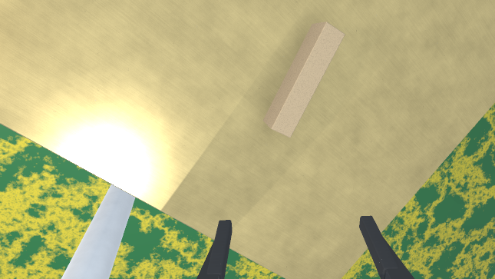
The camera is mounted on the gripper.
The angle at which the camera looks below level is 70 degrees.
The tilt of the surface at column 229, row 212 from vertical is 90 degrees.
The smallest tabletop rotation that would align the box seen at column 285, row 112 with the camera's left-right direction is 63 degrees.
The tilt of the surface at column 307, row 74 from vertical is 90 degrees.
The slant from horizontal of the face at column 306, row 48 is 90 degrees.
